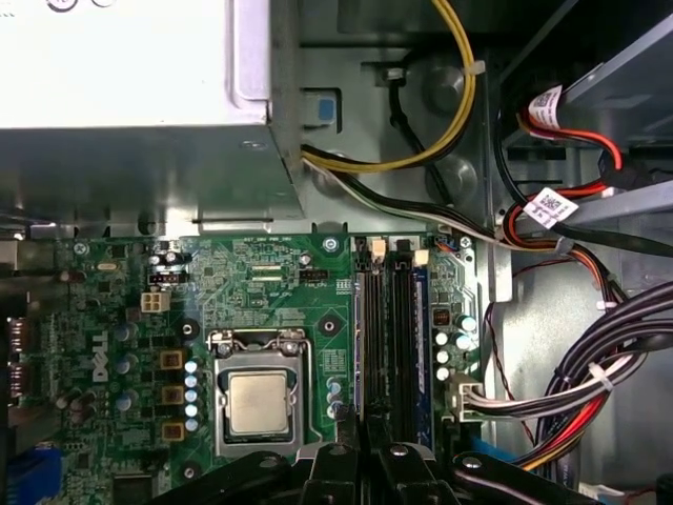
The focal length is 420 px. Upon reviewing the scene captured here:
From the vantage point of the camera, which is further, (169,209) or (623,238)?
(169,209)

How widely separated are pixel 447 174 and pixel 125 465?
23.6 cm

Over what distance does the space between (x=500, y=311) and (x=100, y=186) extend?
207mm

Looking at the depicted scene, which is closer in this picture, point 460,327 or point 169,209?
point 169,209

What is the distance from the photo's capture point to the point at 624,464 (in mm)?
243

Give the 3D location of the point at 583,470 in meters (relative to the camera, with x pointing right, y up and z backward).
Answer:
(0.145, -0.125, -0.242)

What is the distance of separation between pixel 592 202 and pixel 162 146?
0.140 meters

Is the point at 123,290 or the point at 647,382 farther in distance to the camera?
the point at 647,382

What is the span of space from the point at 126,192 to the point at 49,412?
0.146 m

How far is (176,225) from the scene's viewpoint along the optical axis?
0.228m

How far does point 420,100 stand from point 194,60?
7.22 inches

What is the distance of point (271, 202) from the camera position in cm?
17.6

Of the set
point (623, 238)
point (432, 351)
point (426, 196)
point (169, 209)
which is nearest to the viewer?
point (623, 238)

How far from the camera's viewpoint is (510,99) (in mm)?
190

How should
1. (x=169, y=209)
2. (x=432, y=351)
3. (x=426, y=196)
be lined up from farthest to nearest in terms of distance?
(x=426, y=196) > (x=432, y=351) > (x=169, y=209)

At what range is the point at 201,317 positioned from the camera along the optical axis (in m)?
0.221

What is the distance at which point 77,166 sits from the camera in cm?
11.1

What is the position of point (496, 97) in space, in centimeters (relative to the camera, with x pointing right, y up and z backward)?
(9.2, 9.1, -23.5)

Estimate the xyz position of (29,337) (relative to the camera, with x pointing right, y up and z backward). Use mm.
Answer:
(-161, -42, -217)

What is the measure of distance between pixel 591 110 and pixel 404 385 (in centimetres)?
15.4

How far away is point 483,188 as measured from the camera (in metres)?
0.237

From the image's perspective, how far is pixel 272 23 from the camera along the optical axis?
0.086 meters

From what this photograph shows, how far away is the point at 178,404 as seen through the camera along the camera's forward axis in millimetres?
216
